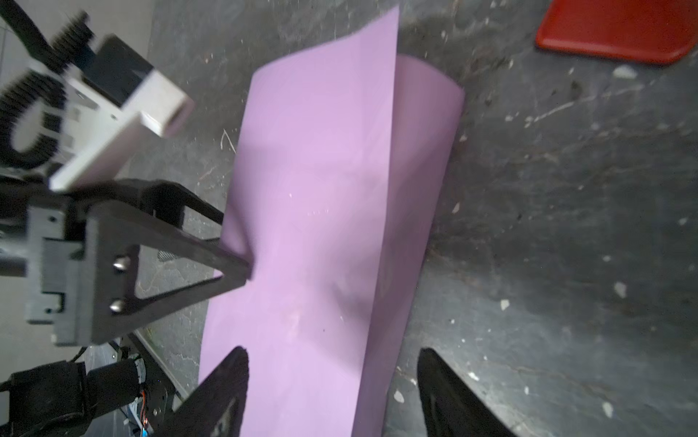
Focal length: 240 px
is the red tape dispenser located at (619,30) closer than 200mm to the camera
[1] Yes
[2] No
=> 1
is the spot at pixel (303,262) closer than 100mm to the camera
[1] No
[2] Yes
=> 1
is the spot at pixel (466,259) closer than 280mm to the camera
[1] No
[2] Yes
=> 2
